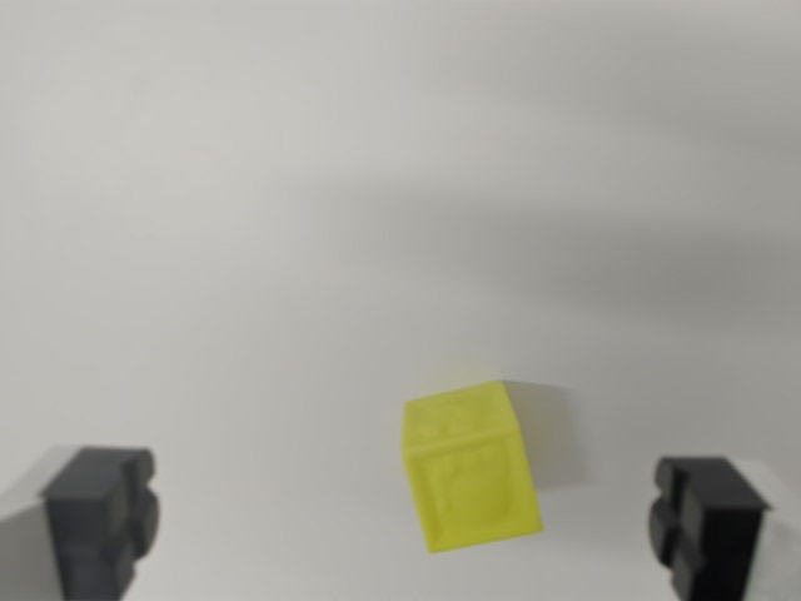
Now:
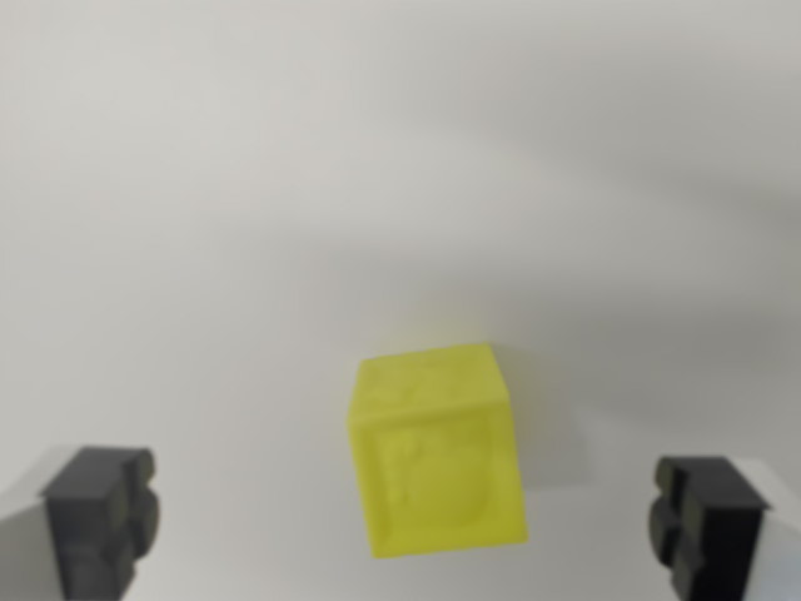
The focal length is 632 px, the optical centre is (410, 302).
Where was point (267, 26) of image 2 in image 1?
[317, 166]
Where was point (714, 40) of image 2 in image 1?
[651, 145]
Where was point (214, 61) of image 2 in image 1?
[280, 194]
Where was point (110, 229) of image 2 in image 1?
[211, 320]
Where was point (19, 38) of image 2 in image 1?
[136, 189]
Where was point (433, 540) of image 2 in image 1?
[472, 536]
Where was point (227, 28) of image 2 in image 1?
[288, 169]
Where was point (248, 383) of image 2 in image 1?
[320, 427]
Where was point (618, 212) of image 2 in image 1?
[593, 275]
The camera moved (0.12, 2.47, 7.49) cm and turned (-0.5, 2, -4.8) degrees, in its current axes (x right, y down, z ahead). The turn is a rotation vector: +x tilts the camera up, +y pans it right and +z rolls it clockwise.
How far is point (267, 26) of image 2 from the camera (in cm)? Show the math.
Match in image 1: (317, 166)
Lens distortion: small
Corrected for the turn = (317, 166) rotated by (0.5, -2, 4.8) degrees = (306, 151)
Disparity in y = 151 - 26 = 125 px
Pixels from centre = 151 - 302 = -151 px
Depth = (focal length · move down - pixels from centre · move ahead) / disparity = (632 · 2.47 - (-151) · 7.49) / 125 = (1561.04 - (-1130.99)) / 125 = 2692.03 / 125 = 21.5 cm
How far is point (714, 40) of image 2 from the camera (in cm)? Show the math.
Match in image 1: (651, 145)
Lens distortion: small
Corrected for the turn = (651, 145) rotated by (0.5, -2, 4.8) degrees = (639, 161)
Disparity in y = 161 - 40 = 121 px
Pixels from centre = 161 - 302 = -141 px
Depth = (focal length · move down - pixels from centre · move ahead) / disparity = (632 · 2.47 - (-141) · 7.49) / 121 = (1561.04 - (-1056.09)) / 121 = 2617.13 / 121 = 21.6 cm
